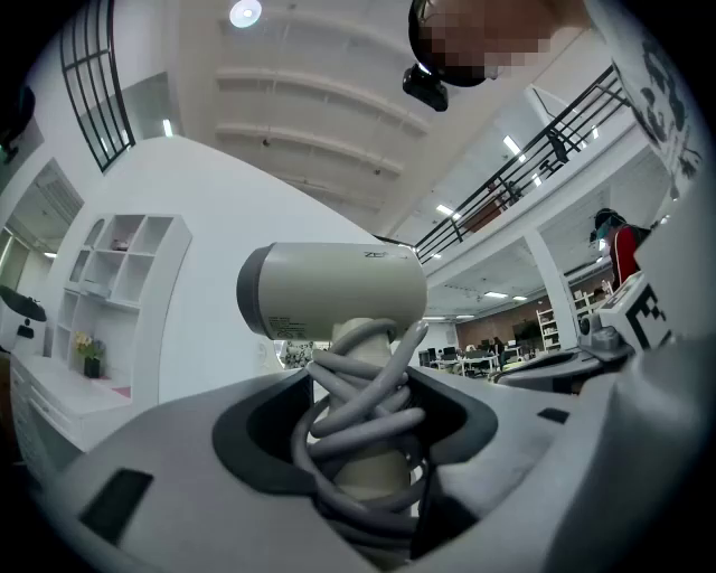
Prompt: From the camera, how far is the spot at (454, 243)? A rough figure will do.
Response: Close to 349 centimeters.

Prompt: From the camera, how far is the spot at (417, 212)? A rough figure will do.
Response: Close to 508 centimeters.

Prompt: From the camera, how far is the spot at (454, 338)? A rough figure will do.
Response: Close to 641 centimeters.

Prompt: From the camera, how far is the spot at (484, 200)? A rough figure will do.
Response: Close to 296 centimeters.

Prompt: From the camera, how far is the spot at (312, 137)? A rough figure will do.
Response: Close to 350 centimeters.

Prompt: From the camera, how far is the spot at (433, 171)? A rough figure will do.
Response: Close to 370 centimeters.

